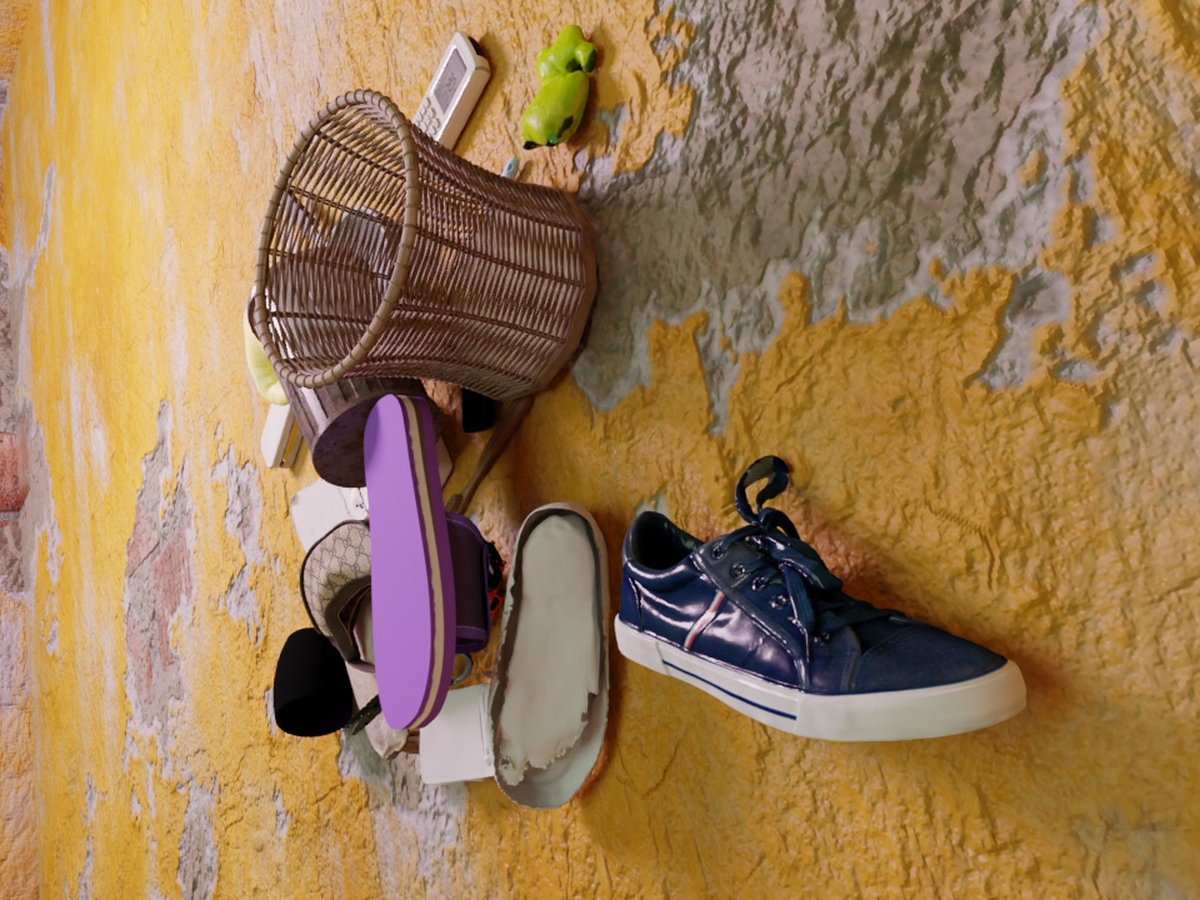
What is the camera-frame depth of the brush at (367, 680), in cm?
115.1
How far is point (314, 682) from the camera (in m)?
1.226
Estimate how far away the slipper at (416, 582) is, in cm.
92.8
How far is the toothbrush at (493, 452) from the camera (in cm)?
103.2
